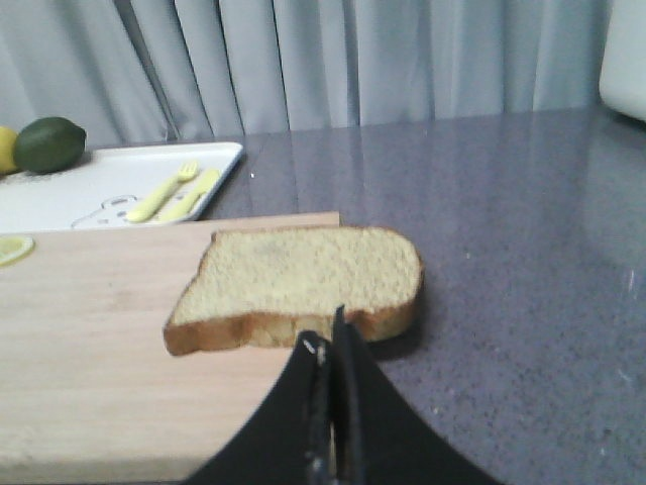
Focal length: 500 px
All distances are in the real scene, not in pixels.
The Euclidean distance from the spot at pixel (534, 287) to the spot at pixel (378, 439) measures 28.5 cm.
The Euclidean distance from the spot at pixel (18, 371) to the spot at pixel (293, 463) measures 26.1 cm.
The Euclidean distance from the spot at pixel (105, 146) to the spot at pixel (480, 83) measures 57.8 cm.
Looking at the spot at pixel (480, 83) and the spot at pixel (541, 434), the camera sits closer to the spot at pixel (541, 434).
